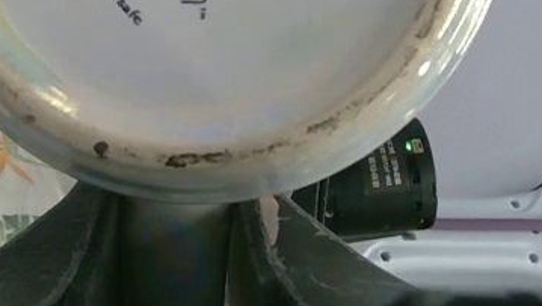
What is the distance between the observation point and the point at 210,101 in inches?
3.42

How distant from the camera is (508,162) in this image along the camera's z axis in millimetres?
751

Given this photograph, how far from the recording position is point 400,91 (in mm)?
89

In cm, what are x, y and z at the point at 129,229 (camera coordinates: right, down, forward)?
(-2.3, 1.2, 10.6)

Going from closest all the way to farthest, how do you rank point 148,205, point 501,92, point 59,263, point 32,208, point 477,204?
point 59,263 < point 148,205 < point 477,204 < point 32,208 < point 501,92

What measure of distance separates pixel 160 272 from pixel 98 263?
21 millimetres

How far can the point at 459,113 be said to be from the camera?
727 millimetres

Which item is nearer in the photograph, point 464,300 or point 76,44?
point 464,300

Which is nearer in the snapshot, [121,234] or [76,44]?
[76,44]

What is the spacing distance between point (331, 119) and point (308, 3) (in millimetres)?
16

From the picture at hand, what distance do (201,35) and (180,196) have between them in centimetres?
2.2

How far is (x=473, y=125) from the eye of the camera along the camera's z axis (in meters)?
0.733

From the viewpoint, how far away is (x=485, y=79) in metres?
0.698

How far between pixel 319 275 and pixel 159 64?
0.033 metres

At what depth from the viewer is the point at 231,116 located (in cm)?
8.7

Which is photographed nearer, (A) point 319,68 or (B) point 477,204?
(A) point 319,68

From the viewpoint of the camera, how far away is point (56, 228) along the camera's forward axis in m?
0.094

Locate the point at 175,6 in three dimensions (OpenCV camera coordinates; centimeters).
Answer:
(-1.3, -1.9, 8.4)

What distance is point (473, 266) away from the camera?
1.329 ft

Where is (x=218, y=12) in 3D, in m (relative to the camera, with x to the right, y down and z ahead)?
(-0.007, -0.019, 0.085)

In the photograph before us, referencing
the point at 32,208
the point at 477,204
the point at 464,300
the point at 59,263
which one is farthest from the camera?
the point at 32,208
